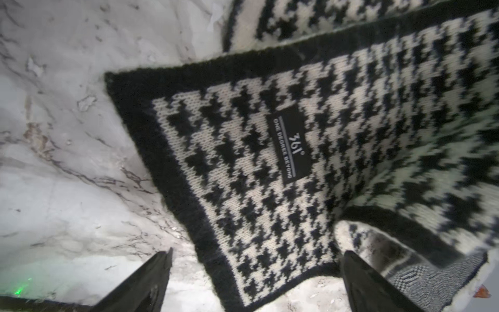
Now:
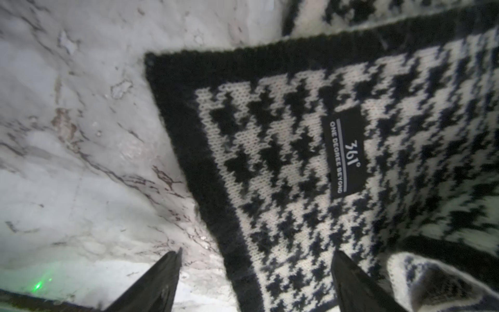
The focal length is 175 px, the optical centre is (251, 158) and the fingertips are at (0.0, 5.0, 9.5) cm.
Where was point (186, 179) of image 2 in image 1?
[151, 175]
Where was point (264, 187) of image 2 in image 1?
[222, 177]
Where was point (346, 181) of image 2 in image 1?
[294, 167]
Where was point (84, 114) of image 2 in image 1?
[54, 126]
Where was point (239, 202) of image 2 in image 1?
[201, 192]
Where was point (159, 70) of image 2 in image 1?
[118, 85]
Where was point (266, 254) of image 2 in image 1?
[232, 237]
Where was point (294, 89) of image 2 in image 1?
[238, 94]
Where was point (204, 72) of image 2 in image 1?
[158, 85]
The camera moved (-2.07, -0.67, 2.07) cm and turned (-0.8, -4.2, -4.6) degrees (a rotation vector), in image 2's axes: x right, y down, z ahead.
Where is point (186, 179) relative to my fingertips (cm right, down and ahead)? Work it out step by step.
In image 1: (151, 175)
Lens distortion: small
Without the rotation = (151, 175) rotated by (0.8, 4.2, 4.6) degrees = (167, 165)
Disparity in x = 167 - 186 = -19 px
Pixels from centre = 167 - 251 = -84 px
Depth = (focal length * move right - pixels from centre * move ahead) / disparity = (175 * (-2.07) - (-84) * 2.07) / (-19) = (-362.25 - (-173.88)) / (-19) = -188.37 / (-19) = 9.9 cm
Right of the camera = (x - centre x) * depth / focal length = (186 - 251) * 9.9 / 175 = -3.7 cm
Down from the camera = (y - centre y) * depth / focal length = (179 - 158) * 9.9 / 175 = 1.2 cm
Offset = (right, down, depth) - fingertips = (-3.7, 1.2, 9.9) - (0.0, 5.0, 9.5) = (-3.7, -3.8, 0.4) cm
If I closed now, would that point be between the fingertips? no
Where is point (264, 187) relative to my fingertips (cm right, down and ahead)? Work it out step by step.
In image 1: (222, 177)
Lens distortion: small
Without the rotation = (222, 177) rotated by (0.8, 4.2, 4.6) degrees = (234, 173)
Disparity in x = 234 - 264 = -30 px
Pixels from centre = 234 - 251 = -17 px
Depth = (focal length * move right - pixels from centre * move ahead) / disparity = (175 * (-2.07) - (-17) * 2.07) / (-30) = (-362.25 - (-35.19)) / (-30) = -327.06 / (-30) = 10.9 cm
Right of the camera: about 0.8 cm
Down from the camera: about 1.6 cm
Offset = (right, down, depth) - fingertips = (0.8, 1.6, 10.9) - (0.0, 5.0, 9.5) = (0.8, -3.4, 1.4) cm
If I closed now, would that point be between the fingertips? no
